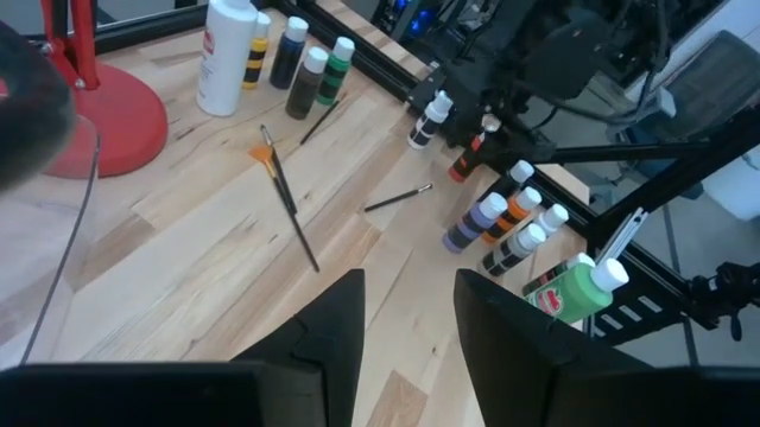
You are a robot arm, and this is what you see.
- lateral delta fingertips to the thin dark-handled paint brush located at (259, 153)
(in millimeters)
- Maybe 165 millimeters to the left.
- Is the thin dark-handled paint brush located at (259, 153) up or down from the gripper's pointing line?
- Shift down.
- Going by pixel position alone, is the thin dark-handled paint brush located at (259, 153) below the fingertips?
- No.
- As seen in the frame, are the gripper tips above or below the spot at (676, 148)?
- In the frame, the gripper tips are below the spot at (676, 148).
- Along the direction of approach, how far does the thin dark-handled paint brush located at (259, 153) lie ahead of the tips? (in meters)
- Roughly 0.381 meters ahead of the tips.
